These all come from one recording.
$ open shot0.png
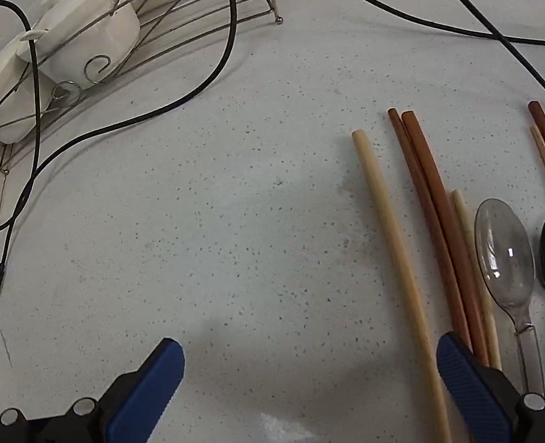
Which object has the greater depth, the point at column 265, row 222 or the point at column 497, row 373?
The point at column 265, row 222

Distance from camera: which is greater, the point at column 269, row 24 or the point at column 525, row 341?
The point at column 269, row 24

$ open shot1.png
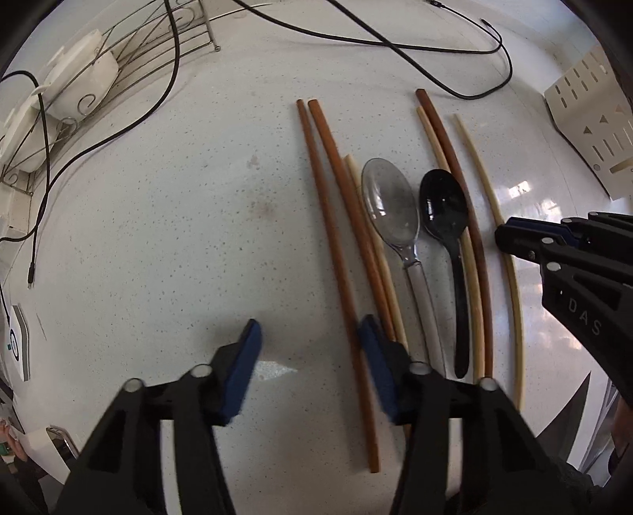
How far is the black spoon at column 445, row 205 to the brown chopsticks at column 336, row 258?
Approx. 69 millimetres

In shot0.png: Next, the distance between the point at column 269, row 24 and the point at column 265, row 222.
Approx. 160 millimetres

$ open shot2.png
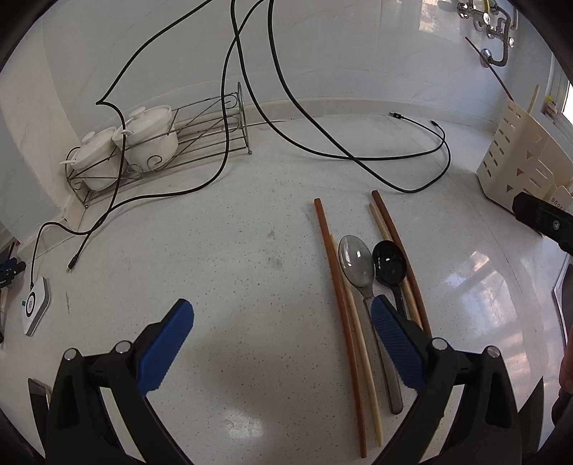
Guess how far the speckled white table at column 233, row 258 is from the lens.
Approx. 202 millimetres

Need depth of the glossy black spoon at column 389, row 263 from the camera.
Approx. 178 millimetres

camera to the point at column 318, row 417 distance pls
Approx. 121 millimetres

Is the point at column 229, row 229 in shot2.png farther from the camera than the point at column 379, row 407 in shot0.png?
Yep

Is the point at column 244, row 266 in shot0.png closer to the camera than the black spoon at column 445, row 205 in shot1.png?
Nope

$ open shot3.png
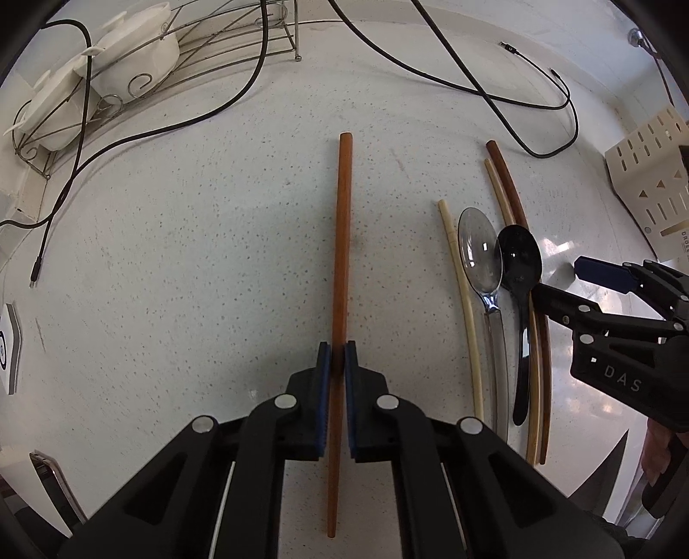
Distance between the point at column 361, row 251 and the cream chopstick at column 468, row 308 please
Approx. 67 millimetres

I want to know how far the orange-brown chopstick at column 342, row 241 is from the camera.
Approx. 137 millimetres

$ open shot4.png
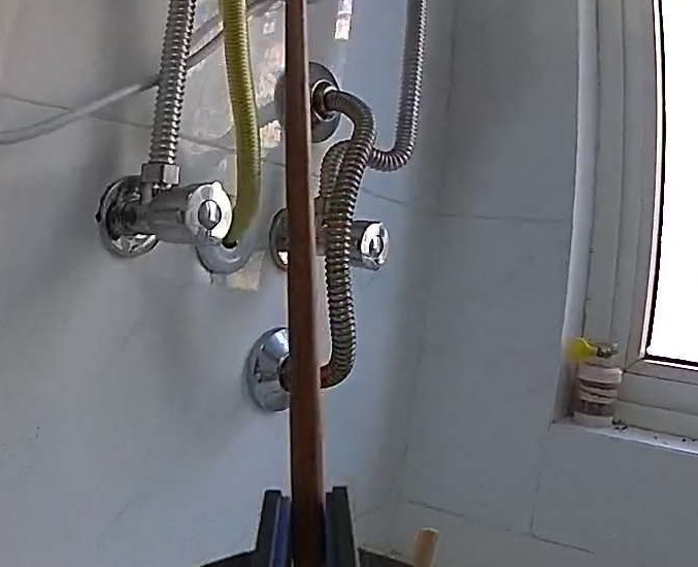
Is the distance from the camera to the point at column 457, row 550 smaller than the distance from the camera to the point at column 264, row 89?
Nope

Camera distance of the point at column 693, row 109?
Approx. 602 millimetres

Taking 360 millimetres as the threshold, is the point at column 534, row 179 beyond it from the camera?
Yep

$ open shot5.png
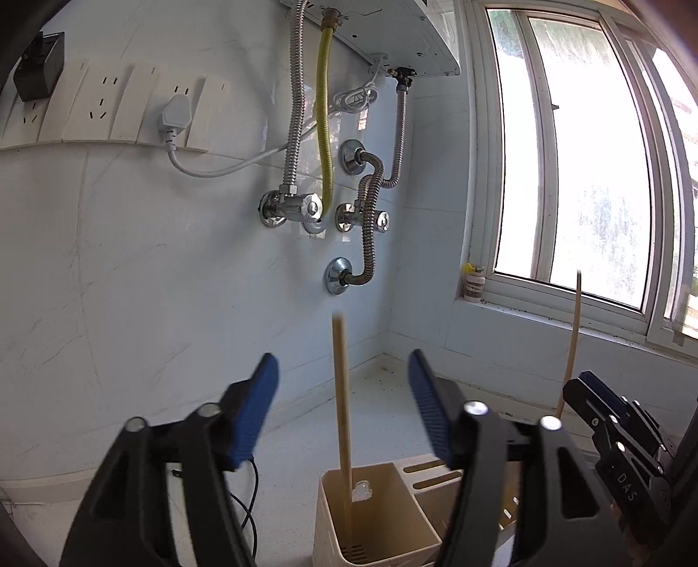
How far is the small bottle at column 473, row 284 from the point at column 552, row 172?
Approx. 361 millimetres

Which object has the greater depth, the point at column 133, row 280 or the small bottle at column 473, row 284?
The small bottle at column 473, row 284

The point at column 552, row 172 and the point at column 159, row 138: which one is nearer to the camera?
The point at column 159, row 138

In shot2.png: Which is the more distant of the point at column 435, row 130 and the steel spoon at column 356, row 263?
The point at column 435, row 130

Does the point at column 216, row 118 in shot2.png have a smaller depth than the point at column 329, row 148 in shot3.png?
Nope

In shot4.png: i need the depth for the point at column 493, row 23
Approx. 632 millimetres

